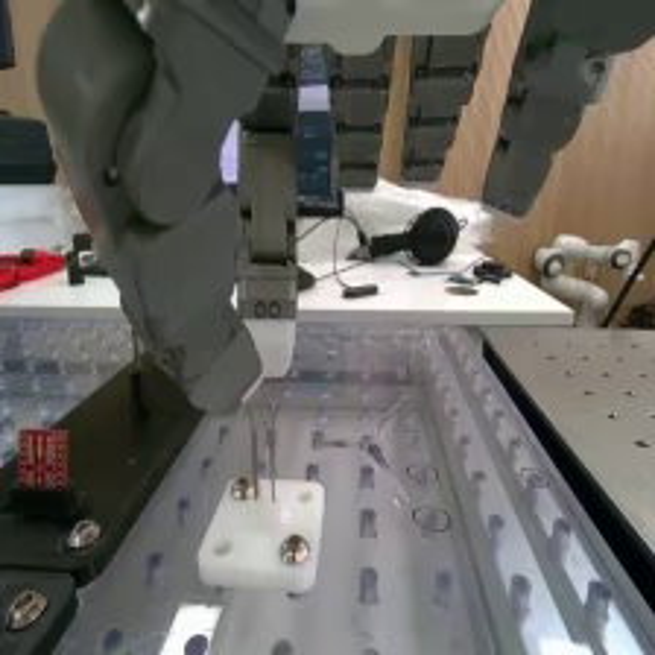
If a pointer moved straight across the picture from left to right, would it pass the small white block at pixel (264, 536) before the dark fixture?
No.
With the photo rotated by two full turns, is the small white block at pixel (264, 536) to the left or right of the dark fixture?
Right.
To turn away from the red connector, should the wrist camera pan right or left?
Right.
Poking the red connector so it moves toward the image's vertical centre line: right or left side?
Left.
